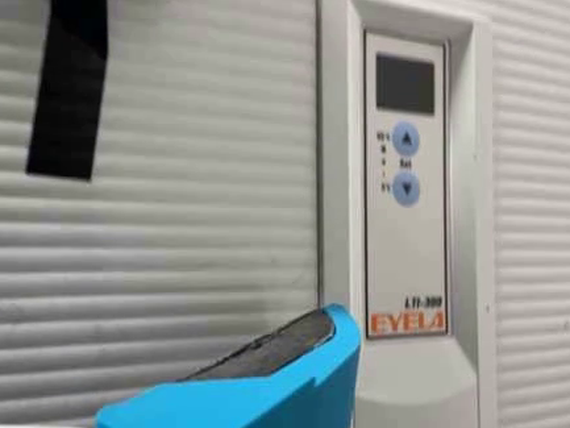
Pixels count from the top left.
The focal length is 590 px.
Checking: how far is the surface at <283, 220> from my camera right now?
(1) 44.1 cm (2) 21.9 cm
2
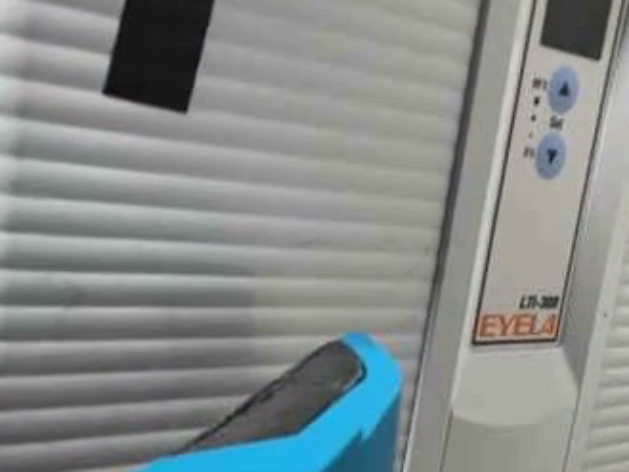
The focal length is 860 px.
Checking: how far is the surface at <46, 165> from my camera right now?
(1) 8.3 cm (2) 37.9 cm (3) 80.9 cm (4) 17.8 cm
4
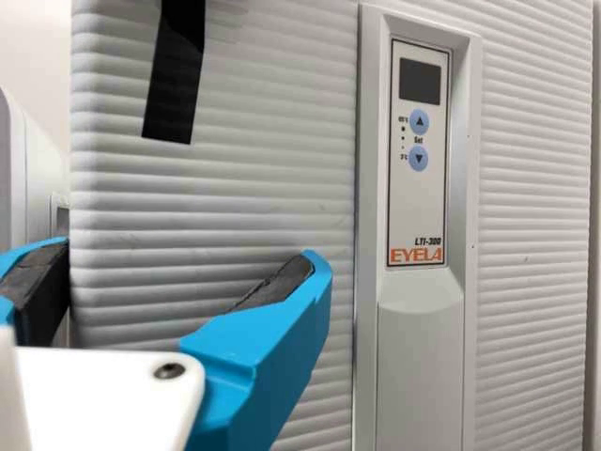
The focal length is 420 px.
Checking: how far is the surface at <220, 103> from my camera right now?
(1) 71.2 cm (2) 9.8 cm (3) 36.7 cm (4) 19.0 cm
4
